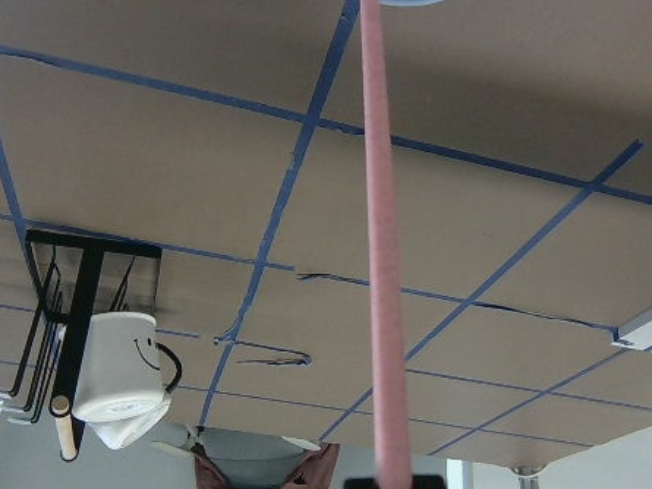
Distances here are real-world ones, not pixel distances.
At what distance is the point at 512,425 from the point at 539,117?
0.805 metres

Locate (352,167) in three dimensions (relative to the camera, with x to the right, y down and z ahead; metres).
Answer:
(0.022, -0.062, 0.557)

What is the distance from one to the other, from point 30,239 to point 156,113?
24.9cm

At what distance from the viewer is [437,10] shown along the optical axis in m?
0.416

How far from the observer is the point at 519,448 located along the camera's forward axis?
4.262 feet

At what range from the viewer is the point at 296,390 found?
1.076 meters

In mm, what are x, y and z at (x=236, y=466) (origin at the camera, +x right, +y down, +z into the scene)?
(-304, 756, 2299)

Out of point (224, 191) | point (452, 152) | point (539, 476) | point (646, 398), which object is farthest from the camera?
point (539, 476)

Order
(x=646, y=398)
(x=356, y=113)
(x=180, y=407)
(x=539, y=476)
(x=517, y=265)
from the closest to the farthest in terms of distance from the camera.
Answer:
(x=356, y=113) → (x=517, y=265) → (x=646, y=398) → (x=180, y=407) → (x=539, y=476)

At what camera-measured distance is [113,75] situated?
486 mm

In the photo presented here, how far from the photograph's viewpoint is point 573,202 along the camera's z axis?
1.890ft

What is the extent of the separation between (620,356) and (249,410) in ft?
2.060

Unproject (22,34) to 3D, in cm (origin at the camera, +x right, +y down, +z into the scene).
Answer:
(-19.9, -13.8, 45.8)

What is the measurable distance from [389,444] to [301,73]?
1.178 ft

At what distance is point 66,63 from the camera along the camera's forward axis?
479mm

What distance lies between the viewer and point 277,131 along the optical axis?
0.525m

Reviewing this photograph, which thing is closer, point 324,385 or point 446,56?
point 446,56

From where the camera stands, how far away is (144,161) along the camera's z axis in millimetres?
572

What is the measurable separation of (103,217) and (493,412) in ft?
2.387

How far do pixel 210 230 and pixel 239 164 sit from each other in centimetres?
11.7

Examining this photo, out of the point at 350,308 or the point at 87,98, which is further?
the point at 350,308

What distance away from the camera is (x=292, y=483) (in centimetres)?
226.2

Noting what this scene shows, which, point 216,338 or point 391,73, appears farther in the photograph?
point 216,338
